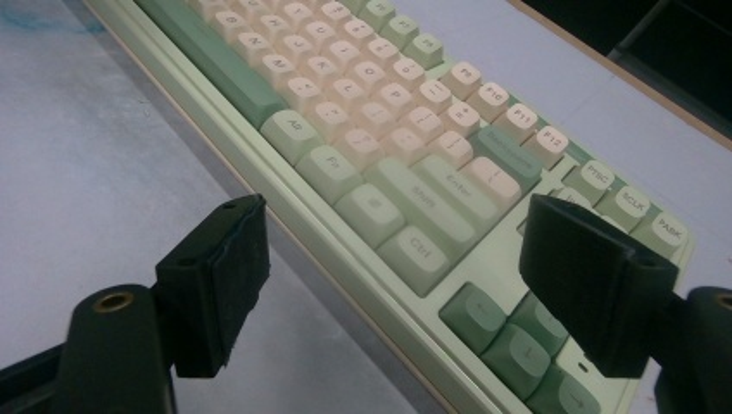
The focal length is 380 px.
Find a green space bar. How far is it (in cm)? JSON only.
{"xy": [242, 85], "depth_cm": 15.8}
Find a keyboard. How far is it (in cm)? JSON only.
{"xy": [394, 154], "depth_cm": 16.2}
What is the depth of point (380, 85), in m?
0.186
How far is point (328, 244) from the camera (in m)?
0.136
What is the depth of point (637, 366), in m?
0.071
